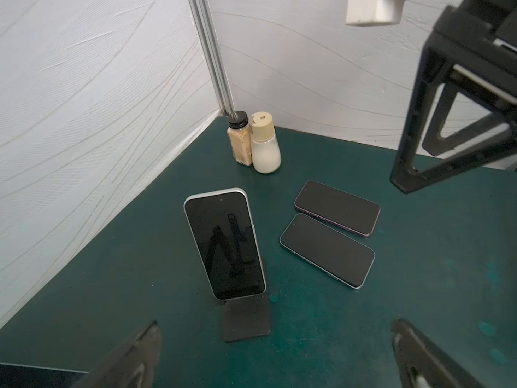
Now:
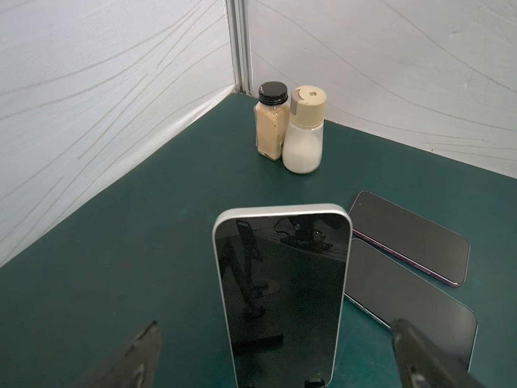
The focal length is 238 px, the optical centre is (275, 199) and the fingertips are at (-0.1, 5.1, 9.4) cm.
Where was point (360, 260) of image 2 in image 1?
[303, 227]
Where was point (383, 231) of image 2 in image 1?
[319, 206]
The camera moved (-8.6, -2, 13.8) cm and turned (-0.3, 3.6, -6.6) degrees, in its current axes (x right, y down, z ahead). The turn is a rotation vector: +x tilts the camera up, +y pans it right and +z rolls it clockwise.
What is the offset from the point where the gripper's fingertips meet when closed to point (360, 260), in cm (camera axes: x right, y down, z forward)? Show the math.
Same point in image 1: (303, 227)
Lens distortion: small
Without the rotation = (303, 227) rotated by (0.3, -3.6, 6.6) degrees = (285, 228)
Shift in x = 285 − 360 = -75 px
Pixels from centre = 285 − 275 = 10 px
Depth = (focal length × move right − pixels from centre × move ahead) / shift = (238 × (-8.6) − 10 × 13.8) / (-75) = (-2046.8 − 138) / (-75) = -2184.8 / (-75) = 29.1 cm
Right of the camera ≈ 10.5 cm
Down from the camera ≈ 7.0 cm
From the fingertips = (right, down, depth) − fingertips = (10.5, 7.0, 29.1) − (-0.1, 5.1, 9.4) = (10.6, 1.9, 19.7) cm
Between the fingers? no
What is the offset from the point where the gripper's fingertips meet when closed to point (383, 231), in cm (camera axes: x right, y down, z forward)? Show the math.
Same point in image 1: (319, 206)
Lens distortion: small
Without the rotation = (319, 206) rotated by (0.3, -3.6, 6.6) degrees = (303, 209)
Shift in x = 303 − 383 = -80 px
Pixels from centre = 303 − 275 = 28 px
Depth = (focal length × move right − pixels from centre × move ahead) / shift = (238 × (-8.6) − 28 × 13.8) / (-80) = (-2046.8 − 386.4) / (-80) = -2433.2 / (-80) = 30.4 cm
Right of the camera ≈ 13.9 cm
Down from the camera ≈ 3.9 cm
From the fingertips = (right, down, depth) − fingertips = (13.9, 3.9, 30.4) − (-0.1, 5.1, 9.4) = (14.0, -1.2, 21.0) cm
Between the fingers? no
